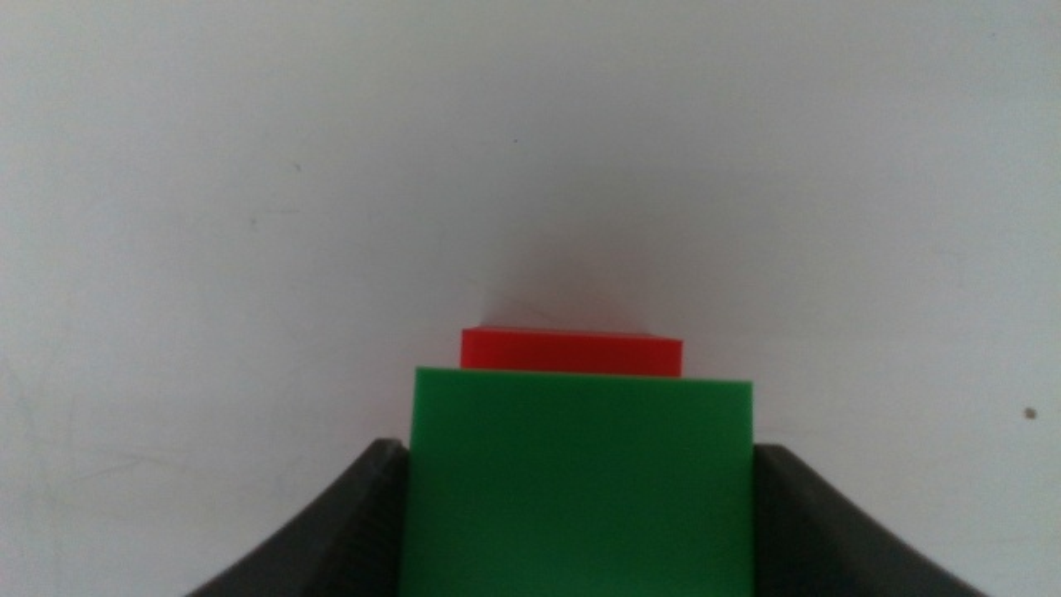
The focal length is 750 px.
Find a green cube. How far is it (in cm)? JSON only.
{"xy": [581, 471], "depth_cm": 11.3}
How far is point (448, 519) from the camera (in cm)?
11.1
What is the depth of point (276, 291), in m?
0.223
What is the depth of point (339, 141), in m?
0.223
